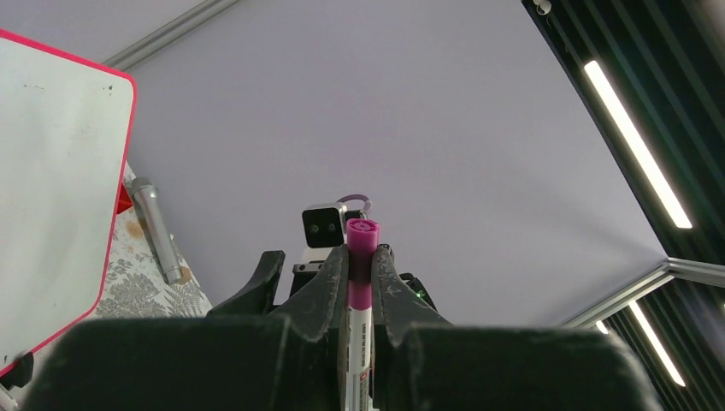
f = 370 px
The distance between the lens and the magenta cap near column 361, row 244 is 0.132 metres.
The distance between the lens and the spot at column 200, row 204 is 0.832 metres.
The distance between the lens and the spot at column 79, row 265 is 0.416 metres.
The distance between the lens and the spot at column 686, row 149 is 2.106 metres.
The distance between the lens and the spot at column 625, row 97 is 2.313 metres.
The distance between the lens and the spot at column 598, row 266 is 0.848 metres.
